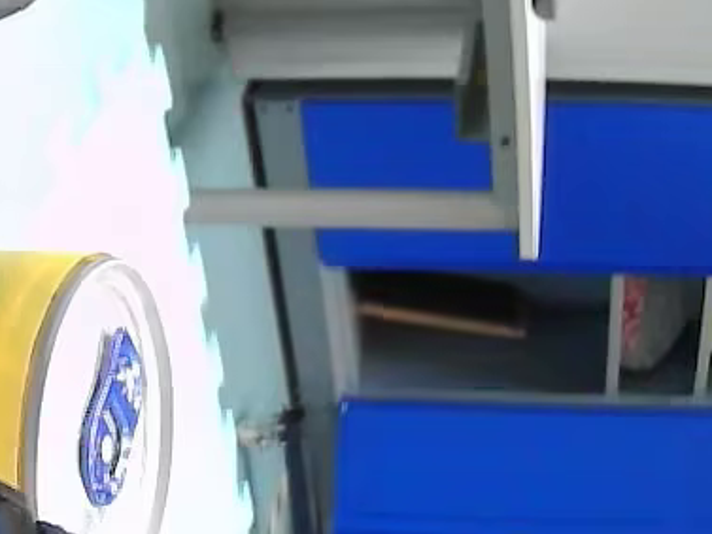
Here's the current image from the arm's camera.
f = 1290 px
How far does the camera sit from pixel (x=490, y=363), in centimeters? 293.4cm
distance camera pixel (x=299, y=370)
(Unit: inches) 112.6in
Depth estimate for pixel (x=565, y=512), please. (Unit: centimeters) 287.6cm
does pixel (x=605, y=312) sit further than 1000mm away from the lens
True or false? true
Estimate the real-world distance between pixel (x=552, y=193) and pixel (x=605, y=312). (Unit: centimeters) 47.9cm
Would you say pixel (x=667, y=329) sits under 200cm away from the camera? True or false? false
